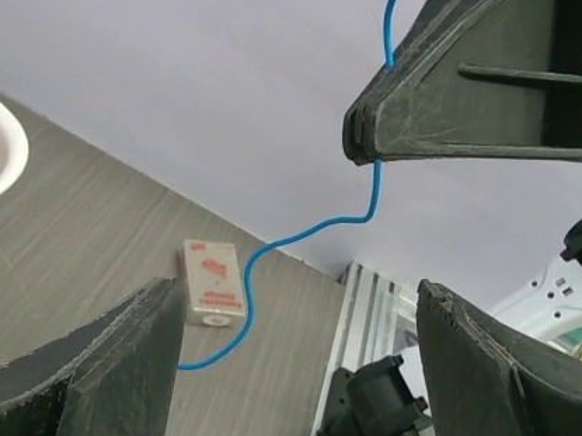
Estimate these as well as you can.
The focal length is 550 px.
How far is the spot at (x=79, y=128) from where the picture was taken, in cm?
The distance from the camera to the spot at (x=79, y=128) is 83.7 centimetres.

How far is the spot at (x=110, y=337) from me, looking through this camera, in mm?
Looking through the camera, the spot at (x=110, y=337) is about 100 millimetres away.

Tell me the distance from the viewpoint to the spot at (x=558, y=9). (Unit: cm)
The spot at (x=558, y=9) has a depth from the camera of 16.6 centimetres.

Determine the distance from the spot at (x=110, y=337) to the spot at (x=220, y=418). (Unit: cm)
The 3D distance between the spot at (x=110, y=337) and the spot at (x=220, y=418) comes to 52.1 centimetres.

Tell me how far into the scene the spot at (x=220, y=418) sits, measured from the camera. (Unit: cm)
The spot at (x=220, y=418) sits 58.3 centimetres from the camera.

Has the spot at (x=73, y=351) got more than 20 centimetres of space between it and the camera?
No.

